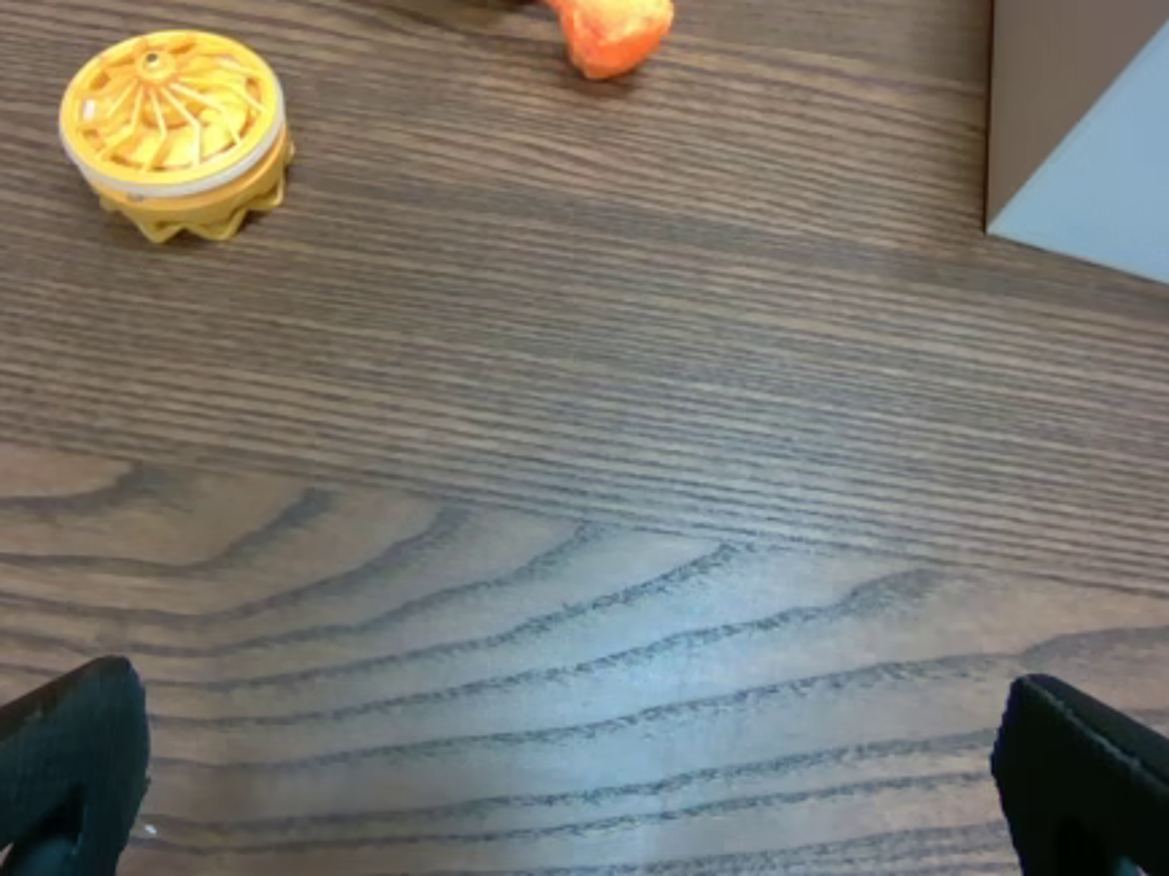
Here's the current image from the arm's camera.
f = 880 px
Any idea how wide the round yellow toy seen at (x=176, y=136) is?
2.0 inches.
